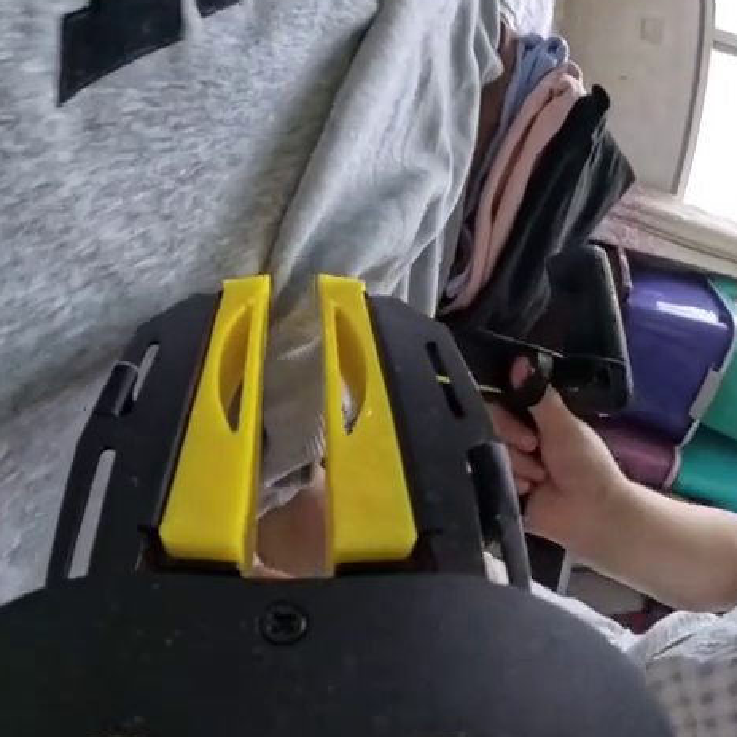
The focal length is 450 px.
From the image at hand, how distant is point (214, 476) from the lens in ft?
0.238

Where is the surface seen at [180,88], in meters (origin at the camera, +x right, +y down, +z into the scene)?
(-0.049, -0.074, 0.095)

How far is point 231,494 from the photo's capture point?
0.233ft

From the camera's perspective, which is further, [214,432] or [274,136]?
[274,136]

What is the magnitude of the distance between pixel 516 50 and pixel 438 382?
18.13 inches

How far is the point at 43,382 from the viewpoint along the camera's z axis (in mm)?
94

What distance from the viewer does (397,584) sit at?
2.30 inches

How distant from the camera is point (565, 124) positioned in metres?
0.403

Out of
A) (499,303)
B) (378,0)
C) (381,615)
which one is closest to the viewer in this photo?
(381,615)

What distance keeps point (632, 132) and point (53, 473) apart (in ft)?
5.276

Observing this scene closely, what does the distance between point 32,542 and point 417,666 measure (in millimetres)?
121

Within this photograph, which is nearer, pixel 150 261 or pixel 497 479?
pixel 497 479

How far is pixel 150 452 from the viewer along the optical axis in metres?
0.072

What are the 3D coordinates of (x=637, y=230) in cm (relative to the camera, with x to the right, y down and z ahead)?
(81.5, -36.5, 116.6)

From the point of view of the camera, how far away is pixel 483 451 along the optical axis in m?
0.083

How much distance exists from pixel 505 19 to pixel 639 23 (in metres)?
1.170

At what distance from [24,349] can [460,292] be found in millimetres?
451

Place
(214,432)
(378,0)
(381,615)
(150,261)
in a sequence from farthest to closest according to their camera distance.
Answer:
(378,0) > (150,261) > (214,432) > (381,615)

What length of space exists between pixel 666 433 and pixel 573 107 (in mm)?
1023

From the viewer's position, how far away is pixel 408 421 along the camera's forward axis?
85mm

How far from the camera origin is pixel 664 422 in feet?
3.515

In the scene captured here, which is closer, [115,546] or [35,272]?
[115,546]

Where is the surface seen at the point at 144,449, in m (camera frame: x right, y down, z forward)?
(-0.039, 0.016, 0.073)
